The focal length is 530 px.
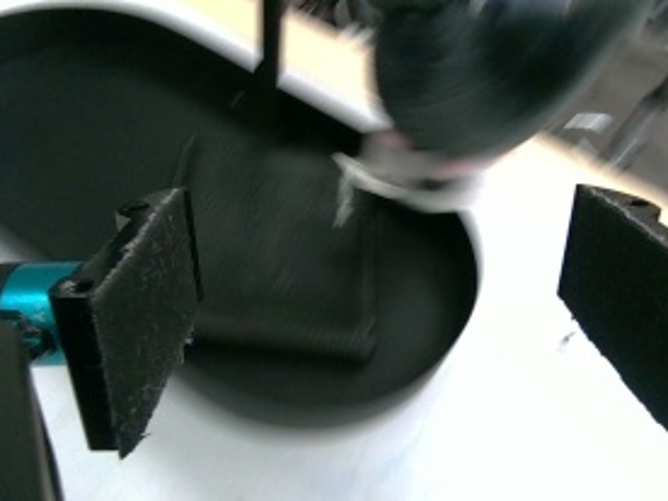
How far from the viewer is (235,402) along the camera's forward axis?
20.8 cm

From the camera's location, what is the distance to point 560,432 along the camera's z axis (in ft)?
0.731

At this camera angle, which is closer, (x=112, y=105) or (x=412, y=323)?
(x=412, y=323)

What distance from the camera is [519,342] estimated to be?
0.246 meters

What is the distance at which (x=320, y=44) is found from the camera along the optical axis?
0.369 meters

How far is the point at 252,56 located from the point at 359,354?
0.221 m

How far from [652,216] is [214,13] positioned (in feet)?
1.136

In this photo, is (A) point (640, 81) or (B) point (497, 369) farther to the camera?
(A) point (640, 81)

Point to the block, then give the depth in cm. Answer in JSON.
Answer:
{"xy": [294, 260], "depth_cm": 23.9}

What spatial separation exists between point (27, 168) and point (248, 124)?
4.52 inches

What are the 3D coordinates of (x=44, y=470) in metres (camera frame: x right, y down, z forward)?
(-0.028, 0.021, 0.050)

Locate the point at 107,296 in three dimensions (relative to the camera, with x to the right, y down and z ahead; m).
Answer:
(-0.031, 0.006, 0.073)

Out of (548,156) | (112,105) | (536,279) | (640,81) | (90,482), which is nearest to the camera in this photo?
(90,482)

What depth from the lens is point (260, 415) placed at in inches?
8.14

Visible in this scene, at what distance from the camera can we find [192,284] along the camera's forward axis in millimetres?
107

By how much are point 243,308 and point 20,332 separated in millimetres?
151

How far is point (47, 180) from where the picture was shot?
0.260m

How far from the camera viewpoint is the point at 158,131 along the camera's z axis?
0.289m
